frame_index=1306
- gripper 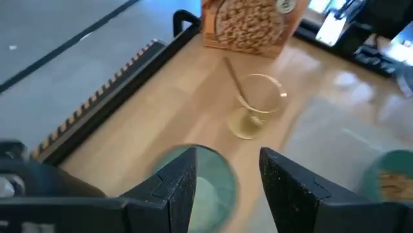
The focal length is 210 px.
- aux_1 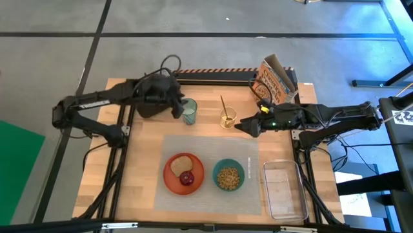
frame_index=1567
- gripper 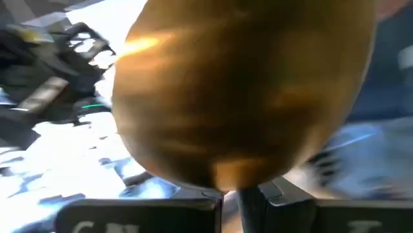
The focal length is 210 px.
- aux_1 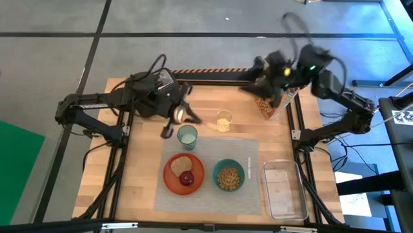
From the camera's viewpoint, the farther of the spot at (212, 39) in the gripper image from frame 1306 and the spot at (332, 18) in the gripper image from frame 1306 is the spot at (332, 18) in the gripper image from frame 1306.
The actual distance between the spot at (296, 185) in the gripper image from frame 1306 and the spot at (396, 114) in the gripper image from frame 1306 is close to 59.5 cm.
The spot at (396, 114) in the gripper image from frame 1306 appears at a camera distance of 49.1 cm.
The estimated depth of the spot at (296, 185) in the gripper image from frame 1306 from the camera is 6.8 cm.
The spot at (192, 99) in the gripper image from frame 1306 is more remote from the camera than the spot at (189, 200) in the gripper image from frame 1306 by 36.9 cm.
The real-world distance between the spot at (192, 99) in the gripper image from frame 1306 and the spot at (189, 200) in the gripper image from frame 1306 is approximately 37.7 cm.
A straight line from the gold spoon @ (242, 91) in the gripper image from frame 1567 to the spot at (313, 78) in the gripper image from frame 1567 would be 2.3 cm long.
